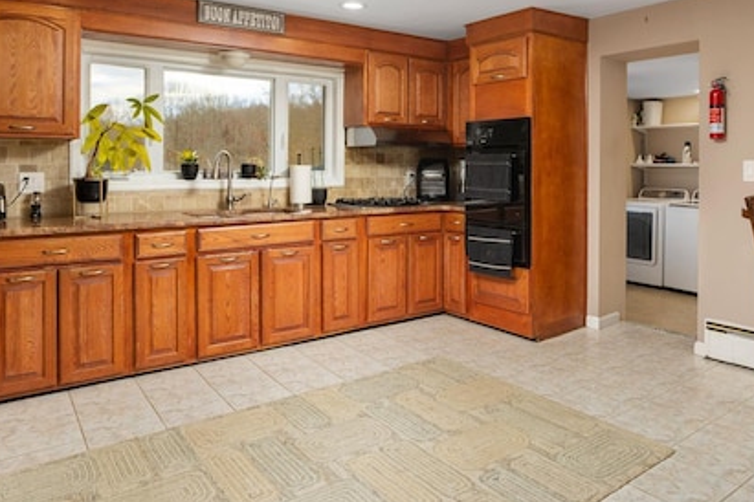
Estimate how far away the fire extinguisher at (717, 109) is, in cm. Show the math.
Edges: (718, 78), (717, 141)
True size ≈ 40.3 cm
Size in pixels = √((718 − 717)² + (141 − 78)²) = 63 px
Focal length ≈ 580 px
Distance = focal length × true size ÷ size in pixels = 580 × 40.3 ÷ 63 = 371.0 cm
